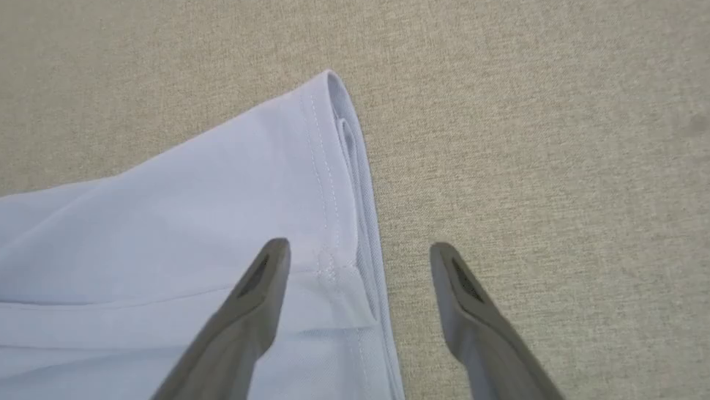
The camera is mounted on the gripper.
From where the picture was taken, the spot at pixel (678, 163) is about 0.159 metres away.
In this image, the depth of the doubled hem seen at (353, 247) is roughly 0.171 metres.
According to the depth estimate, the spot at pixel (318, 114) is 0.187 metres from the camera.
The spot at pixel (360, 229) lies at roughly 0.173 metres from the camera.
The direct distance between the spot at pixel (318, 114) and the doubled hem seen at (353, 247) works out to 0.071 metres.
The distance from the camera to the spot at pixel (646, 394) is 0.143 metres.
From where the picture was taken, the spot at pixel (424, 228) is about 0.174 metres away.
